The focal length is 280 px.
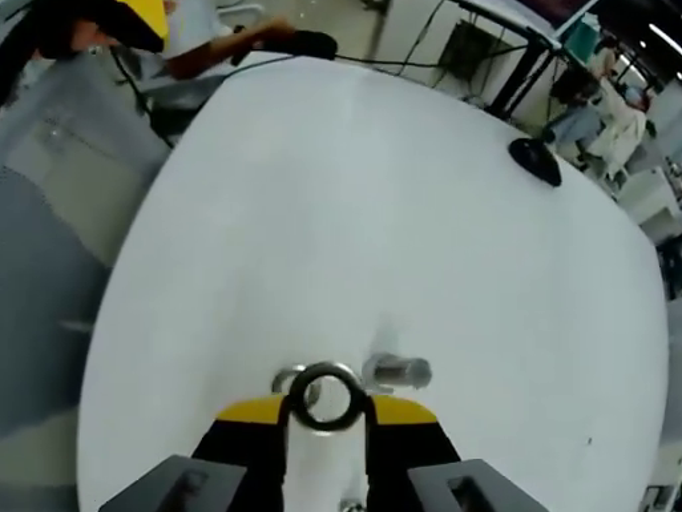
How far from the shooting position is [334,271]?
0.225m

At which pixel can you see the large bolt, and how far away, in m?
(394, 373), 0.152 m

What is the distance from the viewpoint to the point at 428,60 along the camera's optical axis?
5.079ft

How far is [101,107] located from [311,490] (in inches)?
14.53

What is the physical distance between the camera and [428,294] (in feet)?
0.761

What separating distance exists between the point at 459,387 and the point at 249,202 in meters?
0.242

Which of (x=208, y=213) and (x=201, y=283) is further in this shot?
(x=208, y=213)

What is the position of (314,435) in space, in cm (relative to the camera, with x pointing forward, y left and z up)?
(17.4, 1.7, -12.9)

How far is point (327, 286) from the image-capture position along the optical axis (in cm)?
21.9

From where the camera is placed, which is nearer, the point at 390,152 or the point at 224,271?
the point at 224,271

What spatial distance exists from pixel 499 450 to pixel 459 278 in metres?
0.173

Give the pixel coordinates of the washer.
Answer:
(327, 396)

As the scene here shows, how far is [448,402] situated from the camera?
0.199 metres

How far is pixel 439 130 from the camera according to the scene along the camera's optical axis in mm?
323

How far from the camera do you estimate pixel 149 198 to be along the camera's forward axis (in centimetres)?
22.2

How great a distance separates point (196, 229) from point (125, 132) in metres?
0.132

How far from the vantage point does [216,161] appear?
0.249 meters

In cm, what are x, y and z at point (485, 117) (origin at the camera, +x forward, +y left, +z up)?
(36.8, -23.3, 22.1)

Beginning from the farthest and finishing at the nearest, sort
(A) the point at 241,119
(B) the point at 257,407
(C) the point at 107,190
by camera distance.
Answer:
(A) the point at 241,119, (C) the point at 107,190, (B) the point at 257,407
